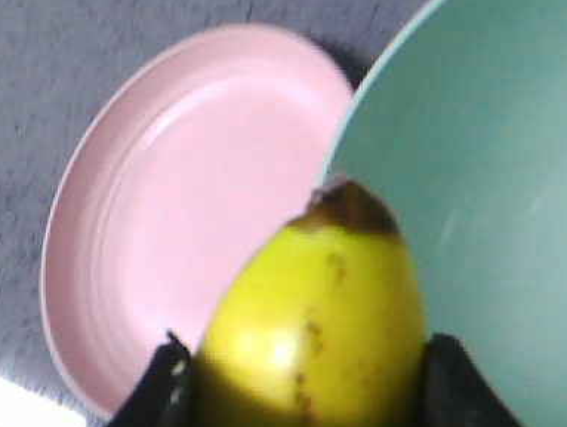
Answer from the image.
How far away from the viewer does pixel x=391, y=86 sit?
The camera sees pixel x=391, y=86 at a depth of 0.235 meters.

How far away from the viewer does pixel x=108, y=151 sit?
The camera sees pixel x=108, y=151 at a depth of 0.419 meters.

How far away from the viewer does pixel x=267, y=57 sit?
The camera sees pixel x=267, y=57 at a depth of 0.368 meters.

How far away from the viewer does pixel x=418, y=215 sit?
The camera sees pixel x=418, y=215 at a depth of 0.256 meters.

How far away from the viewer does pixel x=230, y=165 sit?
The camera sees pixel x=230, y=165 at a depth of 0.375 meters.

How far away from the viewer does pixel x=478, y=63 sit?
The camera sees pixel x=478, y=63 at a depth of 0.244 meters.

